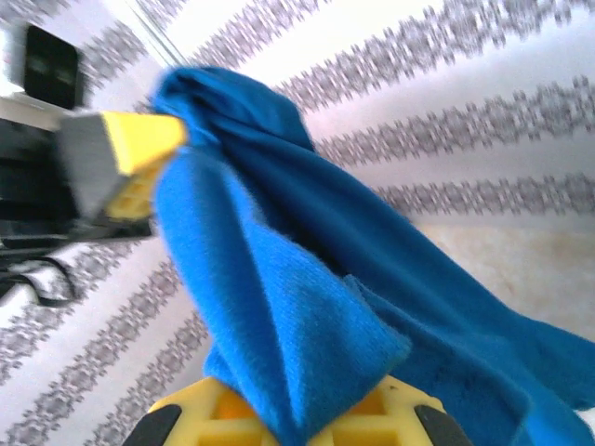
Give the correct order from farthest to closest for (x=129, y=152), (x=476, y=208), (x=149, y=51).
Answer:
(x=149, y=51) > (x=476, y=208) > (x=129, y=152)

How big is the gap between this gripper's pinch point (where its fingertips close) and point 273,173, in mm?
113

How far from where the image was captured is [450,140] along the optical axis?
0.541 m

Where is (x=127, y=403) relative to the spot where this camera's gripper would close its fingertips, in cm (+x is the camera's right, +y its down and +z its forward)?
(-36.1, 33.9, 67.4)

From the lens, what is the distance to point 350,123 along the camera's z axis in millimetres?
639

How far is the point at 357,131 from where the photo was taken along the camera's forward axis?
25.35 inches

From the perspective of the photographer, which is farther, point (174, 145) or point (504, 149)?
point (504, 149)

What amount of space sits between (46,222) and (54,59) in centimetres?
10.4

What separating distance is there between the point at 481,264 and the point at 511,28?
34.4 cm

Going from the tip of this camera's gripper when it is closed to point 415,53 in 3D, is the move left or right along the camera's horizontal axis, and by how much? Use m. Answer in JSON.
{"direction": "right", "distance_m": 0.151}

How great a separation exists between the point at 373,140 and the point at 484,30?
25.9cm

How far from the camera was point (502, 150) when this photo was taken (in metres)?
0.499

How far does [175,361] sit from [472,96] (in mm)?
777

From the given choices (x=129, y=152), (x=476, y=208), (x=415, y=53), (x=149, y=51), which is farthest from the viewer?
(x=149, y=51)

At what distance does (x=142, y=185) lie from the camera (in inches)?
7.81

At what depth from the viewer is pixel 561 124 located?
42.5cm

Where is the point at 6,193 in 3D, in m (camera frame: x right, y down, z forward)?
(-0.143, -0.016, 0.178)

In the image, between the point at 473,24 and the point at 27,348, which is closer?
the point at 473,24

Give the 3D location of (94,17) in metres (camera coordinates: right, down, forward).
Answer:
(-0.394, -0.407, 0.701)

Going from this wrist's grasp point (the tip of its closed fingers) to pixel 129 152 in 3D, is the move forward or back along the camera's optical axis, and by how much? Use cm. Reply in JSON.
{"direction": "forward", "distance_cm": 8.9}

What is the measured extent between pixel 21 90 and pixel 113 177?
0.085 meters

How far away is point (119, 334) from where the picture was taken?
0.753 metres

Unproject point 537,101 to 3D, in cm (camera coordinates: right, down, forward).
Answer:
(28.0, -14.6, 42.2)

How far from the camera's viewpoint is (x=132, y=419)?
77.3cm

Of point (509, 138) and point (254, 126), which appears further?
point (509, 138)

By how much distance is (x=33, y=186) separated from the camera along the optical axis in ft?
0.630

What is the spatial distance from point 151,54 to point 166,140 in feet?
2.302
